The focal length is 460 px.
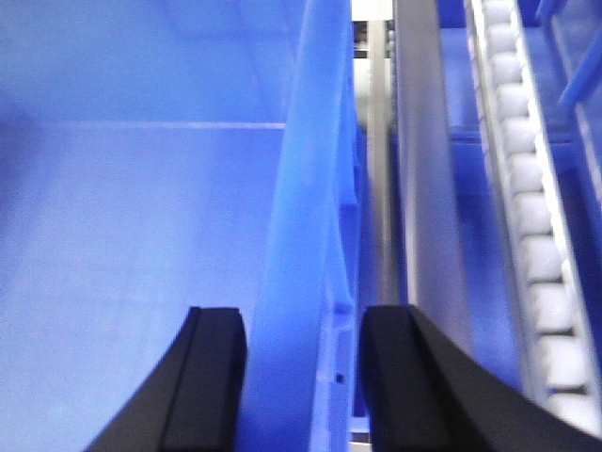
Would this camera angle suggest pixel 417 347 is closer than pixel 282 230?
Yes

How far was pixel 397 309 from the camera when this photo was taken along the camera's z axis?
0.347 ft

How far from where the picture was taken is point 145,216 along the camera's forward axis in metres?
0.314

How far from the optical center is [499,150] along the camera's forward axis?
1.250 ft

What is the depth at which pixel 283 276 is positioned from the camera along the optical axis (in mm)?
120

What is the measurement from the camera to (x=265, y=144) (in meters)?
0.330

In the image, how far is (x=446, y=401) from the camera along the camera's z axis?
78mm

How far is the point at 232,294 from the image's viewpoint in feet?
0.929

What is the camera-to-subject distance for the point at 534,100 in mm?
391

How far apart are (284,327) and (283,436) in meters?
0.025

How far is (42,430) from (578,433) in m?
0.285

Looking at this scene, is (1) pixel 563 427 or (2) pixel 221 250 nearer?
(1) pixel 563 427

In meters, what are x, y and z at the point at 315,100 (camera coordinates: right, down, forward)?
(0.006, -0.038, 0.160)

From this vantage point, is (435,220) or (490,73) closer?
(435,220)

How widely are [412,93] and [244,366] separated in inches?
12.13

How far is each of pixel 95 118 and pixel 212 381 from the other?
0.316 metres

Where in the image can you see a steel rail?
[422, 188]

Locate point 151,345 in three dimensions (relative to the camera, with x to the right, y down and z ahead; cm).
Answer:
(-8.6, 7.8, 27.3)
